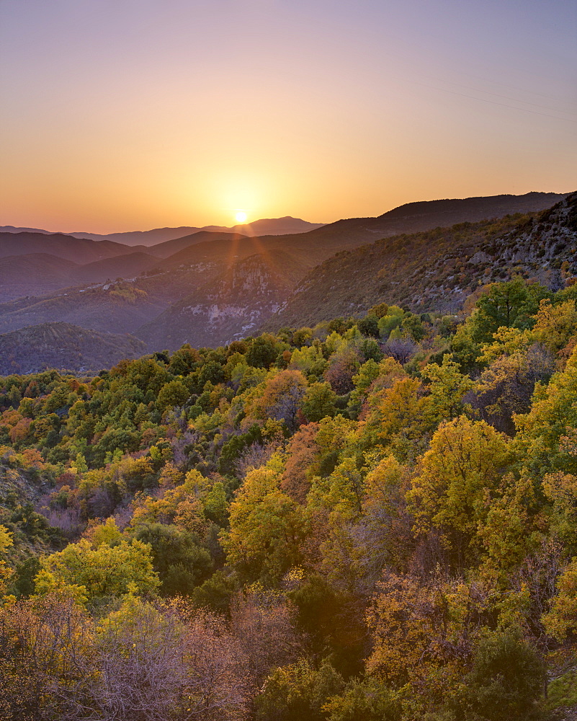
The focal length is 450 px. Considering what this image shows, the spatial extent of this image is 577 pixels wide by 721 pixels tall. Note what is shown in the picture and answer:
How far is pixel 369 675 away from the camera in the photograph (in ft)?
53.7

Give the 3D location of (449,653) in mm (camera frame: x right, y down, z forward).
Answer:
(5120, 9292, 14180)

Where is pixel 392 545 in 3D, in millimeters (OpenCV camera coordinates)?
(4671, 8263, 19984)

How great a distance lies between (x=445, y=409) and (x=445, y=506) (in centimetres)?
1167

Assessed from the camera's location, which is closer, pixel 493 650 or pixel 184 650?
pixel 493 650

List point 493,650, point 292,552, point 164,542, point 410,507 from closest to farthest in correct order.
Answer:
point 493,650
point 410,507
point 292,552
point 164,542

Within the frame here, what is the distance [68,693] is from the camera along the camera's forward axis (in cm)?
1472

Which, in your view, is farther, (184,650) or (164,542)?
(164,542)

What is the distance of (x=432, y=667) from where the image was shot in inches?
554

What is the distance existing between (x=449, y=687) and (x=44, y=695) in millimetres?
12596

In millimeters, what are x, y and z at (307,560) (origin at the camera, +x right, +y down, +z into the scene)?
(1057, 11281, 25219)

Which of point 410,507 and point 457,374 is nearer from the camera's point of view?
point 410,507

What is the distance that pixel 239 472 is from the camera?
4588 centimetres

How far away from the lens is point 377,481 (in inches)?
861

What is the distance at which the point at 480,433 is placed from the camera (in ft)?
66.9

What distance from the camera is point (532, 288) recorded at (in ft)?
151

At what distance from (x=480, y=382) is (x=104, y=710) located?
2786 centimetres

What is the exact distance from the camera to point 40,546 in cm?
4203

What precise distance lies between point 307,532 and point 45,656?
14.9 meters

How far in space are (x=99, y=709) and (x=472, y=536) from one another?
1469 centimetres

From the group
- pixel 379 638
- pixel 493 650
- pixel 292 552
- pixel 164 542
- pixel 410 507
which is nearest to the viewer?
pixel 493 650

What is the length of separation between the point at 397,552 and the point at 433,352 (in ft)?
98.5

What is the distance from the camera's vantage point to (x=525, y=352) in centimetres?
3000
